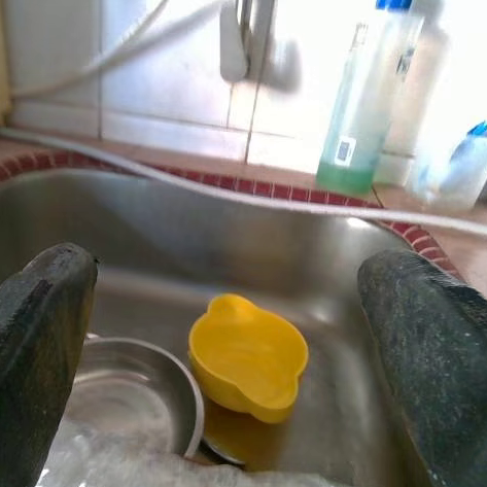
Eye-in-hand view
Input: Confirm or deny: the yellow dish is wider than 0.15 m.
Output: no
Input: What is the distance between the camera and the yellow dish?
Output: 0.408 m
